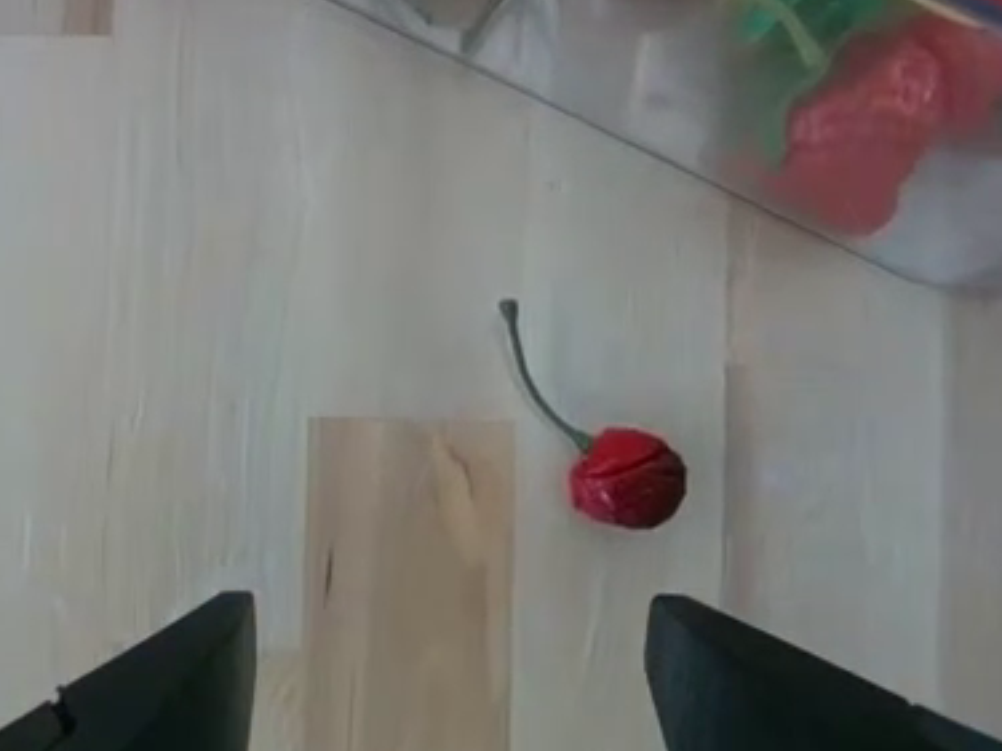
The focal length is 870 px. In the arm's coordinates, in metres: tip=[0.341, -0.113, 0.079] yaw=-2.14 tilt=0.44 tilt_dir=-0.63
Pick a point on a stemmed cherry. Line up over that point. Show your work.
Stemmed cherry: pixel (621, 482)
Spot straight below the gripper: (417, 601)
Offset right in the image ≈ 0.038 m
Offset up in the image ≈ 0.023 m
Image right, in the arm's axes = (cos(yaw), sin(yaw)) = (cos(-2.14), sin(-2.14)) = (-0.539, -0.842)
Image up, in the arm's axes = (-sin(yaw), cos(yaw)) = (0.842, -0.539)
Move = offset right * image right + offset up * image up = 0.038 * (-0.539, -0.842) + 0.023 * (0.842, -0.539) = (-0.001, -0.044) m
New position = tip + move = (0.341, -0.113) + (-0.001, -0.044) = (0.340, -0.157) m
Distance to move = sqrt((-0.001)^2 + (-0.044)^2) = 0.044 m
Lined up already (within 0.02 m)? 0.044 >= 0.02, so no
